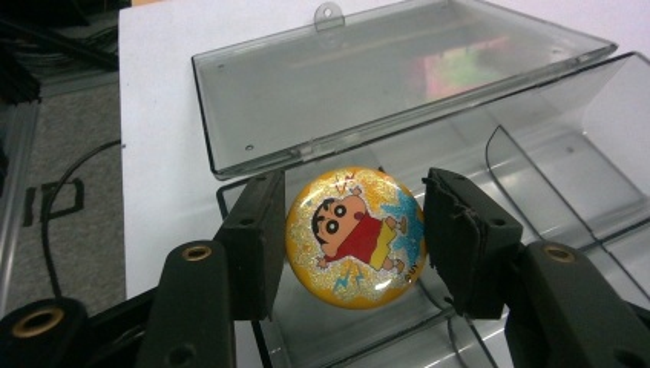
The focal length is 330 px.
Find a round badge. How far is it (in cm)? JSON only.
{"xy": [354, 221], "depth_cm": 8.9}
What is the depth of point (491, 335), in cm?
12.8
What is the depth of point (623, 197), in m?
0.156
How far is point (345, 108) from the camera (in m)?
0.184
